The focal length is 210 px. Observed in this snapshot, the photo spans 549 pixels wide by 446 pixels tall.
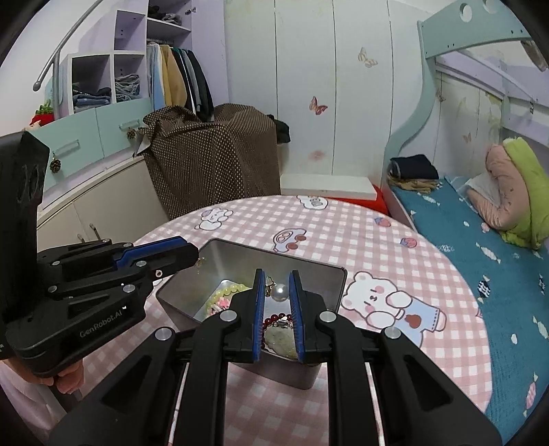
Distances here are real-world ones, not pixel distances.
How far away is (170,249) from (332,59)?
4.877 ft

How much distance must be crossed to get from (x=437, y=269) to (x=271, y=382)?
26.5cm

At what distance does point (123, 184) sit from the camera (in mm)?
723

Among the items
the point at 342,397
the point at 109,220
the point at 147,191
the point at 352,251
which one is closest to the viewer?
the point at 342,397

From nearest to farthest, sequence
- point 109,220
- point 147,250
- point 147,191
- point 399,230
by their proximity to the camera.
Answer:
point 147,250 < point 399,230 < point 109,220 < point 147,191

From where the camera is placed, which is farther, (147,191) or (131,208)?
(147,191)

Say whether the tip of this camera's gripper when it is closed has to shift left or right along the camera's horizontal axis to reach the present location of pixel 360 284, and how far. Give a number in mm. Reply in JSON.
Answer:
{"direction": "right", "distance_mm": 104}

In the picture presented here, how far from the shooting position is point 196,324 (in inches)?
5.38

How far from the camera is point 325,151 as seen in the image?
4.612 feet

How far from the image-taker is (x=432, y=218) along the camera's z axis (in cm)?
84.7

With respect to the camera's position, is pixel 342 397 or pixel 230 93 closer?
pixel 342 397

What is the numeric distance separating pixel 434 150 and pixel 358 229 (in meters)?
1.43

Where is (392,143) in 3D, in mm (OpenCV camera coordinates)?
(814, -549, 1231)

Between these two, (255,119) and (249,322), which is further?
(255,119)

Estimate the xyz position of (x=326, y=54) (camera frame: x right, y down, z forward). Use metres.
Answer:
(0.336, -1.104, 1.029)

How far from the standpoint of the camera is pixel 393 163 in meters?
1.17

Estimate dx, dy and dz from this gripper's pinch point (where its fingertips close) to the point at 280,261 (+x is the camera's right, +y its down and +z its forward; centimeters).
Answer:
(0.4, 0.0, 7.0)

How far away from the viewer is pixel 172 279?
0.564 ft

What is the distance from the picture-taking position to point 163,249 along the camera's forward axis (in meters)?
0.13

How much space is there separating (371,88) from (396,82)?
0.636ft

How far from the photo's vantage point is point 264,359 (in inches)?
4.74

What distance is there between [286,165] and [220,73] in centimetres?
84.9

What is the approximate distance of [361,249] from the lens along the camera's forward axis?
0.963 ft

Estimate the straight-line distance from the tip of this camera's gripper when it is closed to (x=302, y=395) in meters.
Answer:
0.11

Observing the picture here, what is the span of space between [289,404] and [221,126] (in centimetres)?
81.6

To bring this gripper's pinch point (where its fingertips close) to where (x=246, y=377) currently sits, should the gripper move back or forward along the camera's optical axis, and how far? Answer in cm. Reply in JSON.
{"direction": "forward", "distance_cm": 2.3}

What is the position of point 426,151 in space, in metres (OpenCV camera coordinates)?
(1.104, -0.519, 1.185)
